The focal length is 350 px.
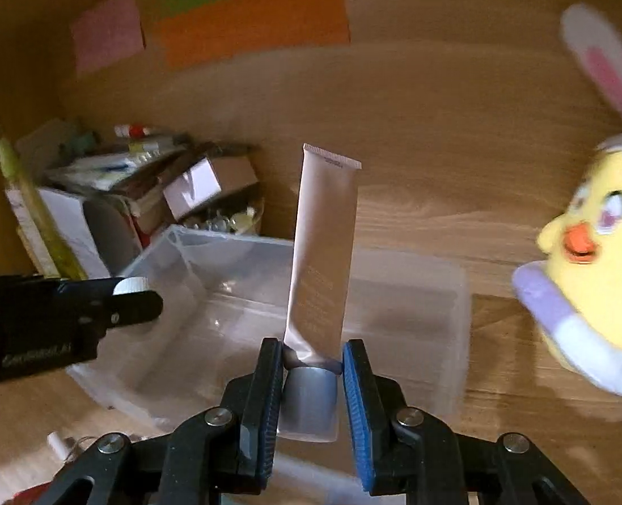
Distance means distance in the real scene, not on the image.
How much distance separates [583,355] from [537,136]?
0.189 metres

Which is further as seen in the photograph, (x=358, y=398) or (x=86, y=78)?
(x=86, y=78)

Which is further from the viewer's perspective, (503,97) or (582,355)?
(503,97)

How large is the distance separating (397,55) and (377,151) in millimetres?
95

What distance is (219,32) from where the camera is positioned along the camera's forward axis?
0.960 feet

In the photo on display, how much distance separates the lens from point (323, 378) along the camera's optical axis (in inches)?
4.42

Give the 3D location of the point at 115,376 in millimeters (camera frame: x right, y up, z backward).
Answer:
(-162, -101, -244)

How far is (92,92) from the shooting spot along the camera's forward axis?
1.274 feet

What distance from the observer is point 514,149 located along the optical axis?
0.859 feet

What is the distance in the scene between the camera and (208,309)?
1.080 feet

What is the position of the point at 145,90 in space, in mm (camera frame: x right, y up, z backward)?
(-202, 201, -363)

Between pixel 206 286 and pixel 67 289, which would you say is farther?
pixel 206 286

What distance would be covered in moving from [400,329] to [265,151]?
0.226 m

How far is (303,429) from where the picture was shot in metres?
0.102

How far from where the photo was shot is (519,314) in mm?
271

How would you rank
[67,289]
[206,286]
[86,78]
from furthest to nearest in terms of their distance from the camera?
[86,78] > [206,286] > [67,289]

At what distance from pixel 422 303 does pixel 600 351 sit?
13.9cm

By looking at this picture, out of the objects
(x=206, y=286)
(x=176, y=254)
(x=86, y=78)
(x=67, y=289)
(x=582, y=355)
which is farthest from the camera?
(x=86, y=78)

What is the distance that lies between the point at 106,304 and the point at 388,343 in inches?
8.16

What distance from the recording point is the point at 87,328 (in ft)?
0.408

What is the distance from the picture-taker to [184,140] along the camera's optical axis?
0.382m

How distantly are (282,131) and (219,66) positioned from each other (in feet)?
0.322

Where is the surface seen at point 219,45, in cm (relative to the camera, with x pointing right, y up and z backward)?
(-9.2, 21.1, -30.2)
